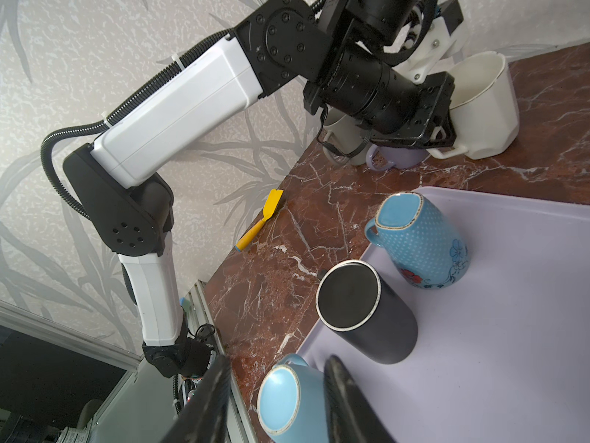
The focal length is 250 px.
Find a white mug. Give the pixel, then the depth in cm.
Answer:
(480, 111), 32.5 cm

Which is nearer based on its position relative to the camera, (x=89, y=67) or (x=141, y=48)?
(x=89, y=67)

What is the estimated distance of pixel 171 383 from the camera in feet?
1.84

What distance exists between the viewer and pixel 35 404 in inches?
55.46

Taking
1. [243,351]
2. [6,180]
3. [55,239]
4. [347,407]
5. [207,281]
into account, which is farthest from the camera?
[207,281]

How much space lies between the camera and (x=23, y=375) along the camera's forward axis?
4.437ft

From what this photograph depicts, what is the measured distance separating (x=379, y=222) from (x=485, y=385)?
6.71 inches

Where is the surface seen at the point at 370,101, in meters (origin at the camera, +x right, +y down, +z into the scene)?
(0.076, -0.116, 0.266)

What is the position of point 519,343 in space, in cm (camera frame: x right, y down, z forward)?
(20.7, 10.6, 25.1)

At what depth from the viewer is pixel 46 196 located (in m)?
0.56

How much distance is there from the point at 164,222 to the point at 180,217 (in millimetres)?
445

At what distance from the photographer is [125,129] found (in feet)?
0.74

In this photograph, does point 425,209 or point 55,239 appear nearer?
point 425,209

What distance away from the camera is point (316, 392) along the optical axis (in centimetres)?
25.4

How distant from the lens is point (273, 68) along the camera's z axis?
224mm

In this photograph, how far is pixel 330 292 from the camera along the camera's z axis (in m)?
0.30

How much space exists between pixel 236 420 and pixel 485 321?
0.38 m

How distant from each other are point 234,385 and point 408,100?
0.48 m
